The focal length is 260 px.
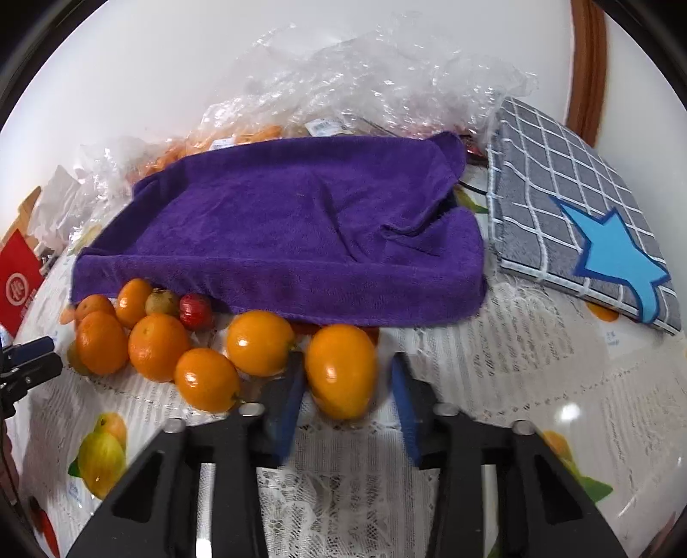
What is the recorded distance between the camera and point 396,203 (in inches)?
8.42

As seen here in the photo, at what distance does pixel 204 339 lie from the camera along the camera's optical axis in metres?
0.142

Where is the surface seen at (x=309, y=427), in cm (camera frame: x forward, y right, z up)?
(10.9, -1.8, -6.2)

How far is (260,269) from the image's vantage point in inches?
5.01

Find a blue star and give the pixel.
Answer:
(579,223)

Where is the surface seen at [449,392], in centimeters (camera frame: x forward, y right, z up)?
(11.6, 4.9, -4.9)

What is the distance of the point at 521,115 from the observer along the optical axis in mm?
235

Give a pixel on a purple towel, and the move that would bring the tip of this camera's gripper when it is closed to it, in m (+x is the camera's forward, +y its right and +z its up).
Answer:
(279,231), offset (0.067, -0.054, 0.083)

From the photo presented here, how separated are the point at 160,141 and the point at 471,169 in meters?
0.490

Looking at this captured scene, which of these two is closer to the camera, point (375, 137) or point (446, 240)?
point (446, 240)

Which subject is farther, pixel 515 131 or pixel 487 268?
pixel 515 131

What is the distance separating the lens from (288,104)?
1.036ft

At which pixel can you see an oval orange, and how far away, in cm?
[341,368], 9.9 cm

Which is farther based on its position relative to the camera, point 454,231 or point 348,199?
point 348,199

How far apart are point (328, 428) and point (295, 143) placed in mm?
281

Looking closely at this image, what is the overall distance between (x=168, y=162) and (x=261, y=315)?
0.401 m

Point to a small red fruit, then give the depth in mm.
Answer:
[196, 309], 134 mm

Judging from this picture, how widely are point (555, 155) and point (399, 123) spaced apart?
0.663ft

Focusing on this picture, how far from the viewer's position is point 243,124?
323mm

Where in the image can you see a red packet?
[19,279]

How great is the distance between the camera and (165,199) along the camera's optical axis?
0.255 metres

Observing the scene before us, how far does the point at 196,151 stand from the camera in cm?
33.1
